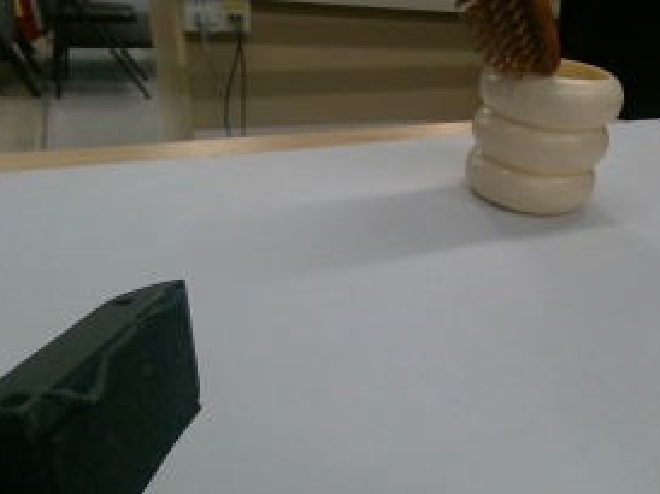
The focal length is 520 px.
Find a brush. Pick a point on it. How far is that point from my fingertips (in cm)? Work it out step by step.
Where the fingertips would meet: at (444, 318), depth ~ 11.2 cm
Brush: at (511, 25), depth ~ 32.6 cm
Forward = object depth - fingertip depth = 32.6 - 11.2 = 21.4 cm
Right of the fingertips ~ 6.3 cm
Down from the fingertips ~ -17.1 cm
Total distance = sqrt(forward**2 + right**2 + down**2) = sqrt(21.4**2 + 6.3**2 + (-17.1)**2) = 28.1 cm
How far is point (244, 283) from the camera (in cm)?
28.7
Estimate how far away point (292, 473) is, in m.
0.188
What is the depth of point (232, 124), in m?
1.568
